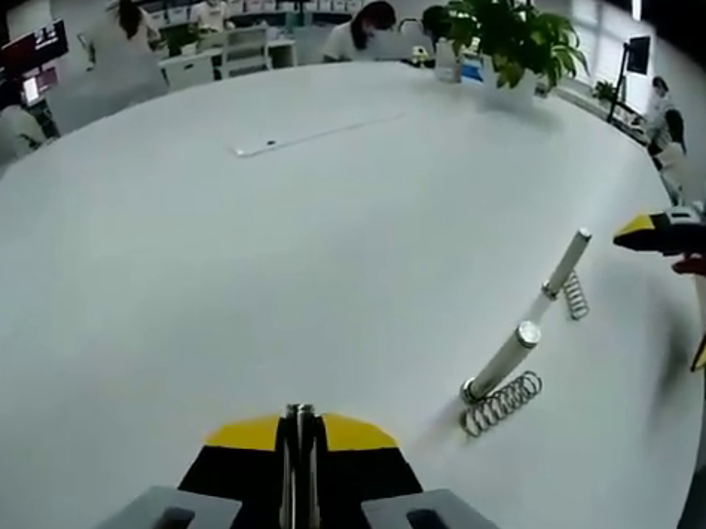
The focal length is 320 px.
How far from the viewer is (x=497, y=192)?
316 mm

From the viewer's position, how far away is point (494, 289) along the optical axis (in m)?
0.21

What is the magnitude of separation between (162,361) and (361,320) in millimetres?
119

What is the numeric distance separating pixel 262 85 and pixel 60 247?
624 mm

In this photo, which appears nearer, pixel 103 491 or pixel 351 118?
pixel 103 491

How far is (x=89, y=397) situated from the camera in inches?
4.77

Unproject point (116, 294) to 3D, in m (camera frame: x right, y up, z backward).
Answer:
(-0.167, -0.022, -0.178)

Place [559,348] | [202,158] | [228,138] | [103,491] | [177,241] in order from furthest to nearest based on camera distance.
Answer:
[228,138] > [202,158] > [177,241] > [559,348] > [103,491]

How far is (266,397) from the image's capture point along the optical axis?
0.14 meters

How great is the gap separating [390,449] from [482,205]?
0.27m

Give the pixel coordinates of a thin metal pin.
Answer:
(299, 474)

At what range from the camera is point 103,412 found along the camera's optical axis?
0.12 metres

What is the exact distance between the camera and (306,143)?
0.37 m

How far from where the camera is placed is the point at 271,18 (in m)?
3.74

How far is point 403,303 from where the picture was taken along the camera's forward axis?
19.5cm

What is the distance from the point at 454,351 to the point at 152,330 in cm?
18.2

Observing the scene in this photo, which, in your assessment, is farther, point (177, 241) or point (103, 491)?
point (177, 241)

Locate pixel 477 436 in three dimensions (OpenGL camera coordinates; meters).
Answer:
(0.067, -0.086, -0.135)
